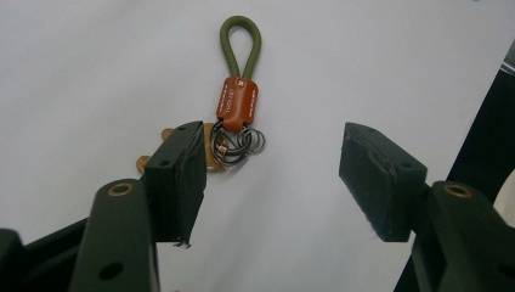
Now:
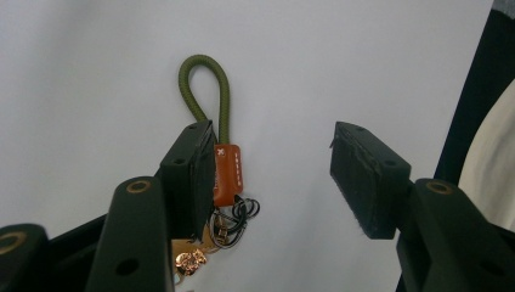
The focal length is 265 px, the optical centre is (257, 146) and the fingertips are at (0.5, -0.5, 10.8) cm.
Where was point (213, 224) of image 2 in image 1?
[214, 140]
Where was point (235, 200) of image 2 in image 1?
[242, 126]
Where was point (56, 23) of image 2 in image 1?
out of view
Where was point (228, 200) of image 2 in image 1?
[237, 124]
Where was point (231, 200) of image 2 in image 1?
[239, 125]
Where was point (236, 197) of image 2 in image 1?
[244, 124]
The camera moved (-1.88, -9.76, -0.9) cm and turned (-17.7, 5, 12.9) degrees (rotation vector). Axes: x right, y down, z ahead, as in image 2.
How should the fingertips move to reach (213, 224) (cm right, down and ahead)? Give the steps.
In image 1: (214, 140)
Lens distortion: small
Corrected for the turn = (214, 140) rotated by (17.7, -5, -12.9) degrees = (177, 68)
Disparity in y = 68 - 224 = -156 px
Pixels from centre = 68 - 146 = -78 px
Depth = (focal length * move down - pixels from centre * move ahead) / disparity = (265 * (-9.76) - (-78) * (-0.9)) / (-156) = (-2586.4 - 70.2) / (-156) = -2656.6 / (-156) = 17.0 cm
Right of the camera = (x - centre x) * depth / focal length = (213 - 257) * 17.0 / 265 = -2.8 cm
Down from the camera = (y - centre y) * depth / focal length = (224 - 146) * 17.0 / 265 = 5.0 cm
Offset = (right, down, depth) - fingertips = (-2.8, 5.0, 17.0) - (0.5, -0.5, 10.8) = (-3.3, 5.5, 6.2) cm
Is that point where the fingertips would close? no
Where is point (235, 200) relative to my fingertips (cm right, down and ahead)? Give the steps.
In image 1: (242, 126)
Lens distortion: small
Corrected for the turn = (242, 126) rotated by (17.7, -5, -12.9) degrees = (202, 46)
Disparity in y = 46 - 200 = -154 px
Pixels from centre = 46 - 146 = -100 px
Depth = (focal length * move down - pixels from centre * move ahead) / disparity = (265 * (-9.76) - (-100) * (-0.9)) / (-154) = (-2586.4 - 90) / (-154) = -2676.4 / (-154) = 17.4 cm
Right of the camera = (x - centre x) * depth / focal length = (235 - 257) * 17.4 / 265 = -1.4 cm
Down from the camera = (y - centre y) * depth / focal length = (200 - 146) * 17.4 / 265 = 3.5 cm
Offset = (right, down, depth) - fingertips = (-1.4, 3.5, 17.4) - (0.5, -0.5, 10.8) = (-1.9, 4.0, 6.6) cm
Is that point where the fingertips would close? no
